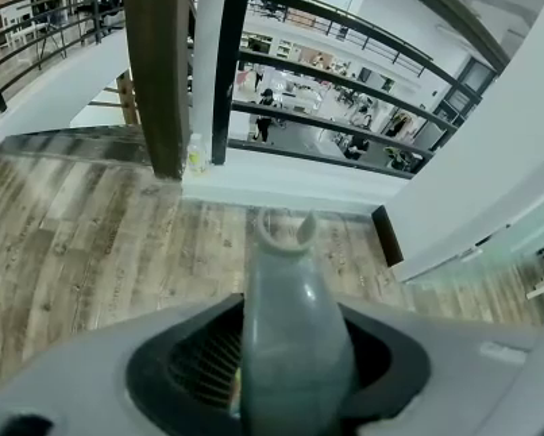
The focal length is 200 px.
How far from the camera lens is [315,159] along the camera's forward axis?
3.085ft

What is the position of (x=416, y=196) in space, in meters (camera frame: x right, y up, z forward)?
(0.689, 0.091, 0.855)

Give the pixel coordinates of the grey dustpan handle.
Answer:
(290,319)

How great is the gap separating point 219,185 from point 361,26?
2.607 feet

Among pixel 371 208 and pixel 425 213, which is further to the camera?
pixel 371 208

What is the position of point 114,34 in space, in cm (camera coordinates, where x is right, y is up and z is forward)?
(-220.1, 246.5, 171.8)

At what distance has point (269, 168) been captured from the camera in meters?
1.00

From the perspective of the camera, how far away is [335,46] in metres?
4.32

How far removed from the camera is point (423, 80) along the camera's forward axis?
446.3 cm

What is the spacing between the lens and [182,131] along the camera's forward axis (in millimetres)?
738

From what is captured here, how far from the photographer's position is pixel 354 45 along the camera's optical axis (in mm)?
4233

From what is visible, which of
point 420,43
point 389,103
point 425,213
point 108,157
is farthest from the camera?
point 420,43

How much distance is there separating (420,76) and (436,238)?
670.2 centimetres

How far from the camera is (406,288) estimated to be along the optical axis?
37.31 inches

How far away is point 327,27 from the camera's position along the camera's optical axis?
395.5 centimetres

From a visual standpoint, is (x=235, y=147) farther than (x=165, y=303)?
Yes

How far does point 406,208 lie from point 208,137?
40.27 inches

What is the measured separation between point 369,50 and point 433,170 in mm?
6010
